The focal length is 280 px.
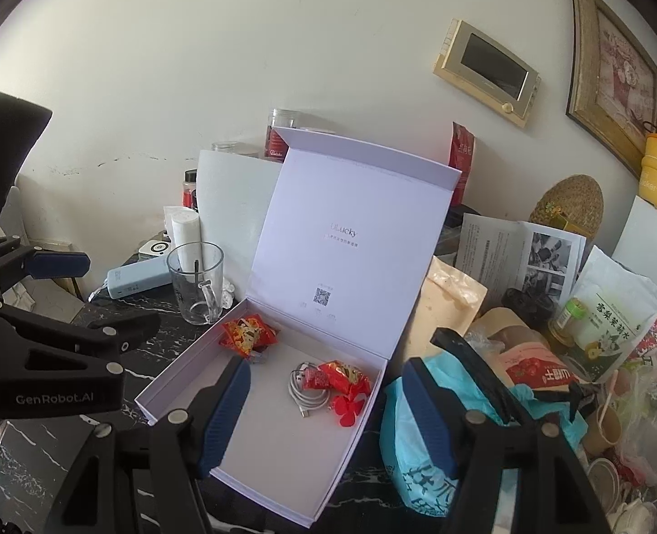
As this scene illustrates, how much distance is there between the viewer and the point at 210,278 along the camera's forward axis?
0.363m

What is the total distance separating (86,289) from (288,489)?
3.395ft

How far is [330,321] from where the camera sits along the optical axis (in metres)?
0.359

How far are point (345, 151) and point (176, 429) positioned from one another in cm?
32.1

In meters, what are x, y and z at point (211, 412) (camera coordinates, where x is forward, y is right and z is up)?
(0.072, -0.036, -0.044)

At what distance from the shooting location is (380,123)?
504 millimetres

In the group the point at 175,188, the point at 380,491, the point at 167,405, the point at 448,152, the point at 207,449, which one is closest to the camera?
the point at 207,449

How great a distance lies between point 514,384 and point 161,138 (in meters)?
0.782

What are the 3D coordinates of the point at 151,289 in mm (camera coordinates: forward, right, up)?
(449, -334, -38)

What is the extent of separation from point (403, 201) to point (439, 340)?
0.594ft

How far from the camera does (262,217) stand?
0.384 m

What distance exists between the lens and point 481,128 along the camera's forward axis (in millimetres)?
484

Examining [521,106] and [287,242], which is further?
[521,106]

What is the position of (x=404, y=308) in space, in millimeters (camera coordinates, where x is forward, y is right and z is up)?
(328, 93, -50)

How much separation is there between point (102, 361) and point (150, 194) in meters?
0.664

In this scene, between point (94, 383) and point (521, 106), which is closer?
point (94, 383)

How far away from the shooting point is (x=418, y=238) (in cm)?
31.8

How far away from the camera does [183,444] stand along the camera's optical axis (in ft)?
0.193

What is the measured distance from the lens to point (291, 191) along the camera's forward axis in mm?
363

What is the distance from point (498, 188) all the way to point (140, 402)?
0.757m

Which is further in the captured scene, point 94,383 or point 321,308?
point 321,308

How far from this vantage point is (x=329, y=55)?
1.439 ft

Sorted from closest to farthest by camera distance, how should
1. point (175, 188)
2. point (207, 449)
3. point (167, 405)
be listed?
point (207, 449), point (167, 405), point (175, 188)
